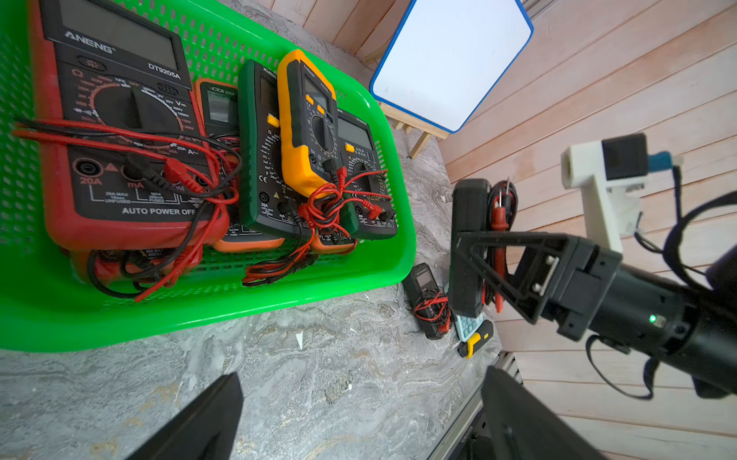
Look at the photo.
How far does the TCP still need to travel forward to reach the level of the red multimeter located at (111, 74)?
Options: 188 millimetres | 133 millimetres

133 millimetres

Looking at the gripper, is the red multimeter located at (111, 74) off to its left or its right?
Options: left | right

left

can u tell if the yellow multimeter located at (308, 104) is left or right of gripper
Options: left | right

left

distance from fingertips to the green-cased multimeter located at (357, 146)?
Options: 544 millimetres | 279 millimetres

279 millimetres

Along the gripper's forward direction, how far do the fingertips have left to the yellow multimeter located at (308, 104)?
Options: 213 millimetres | 114 millimetres | 398 millimetres

213 millimetres

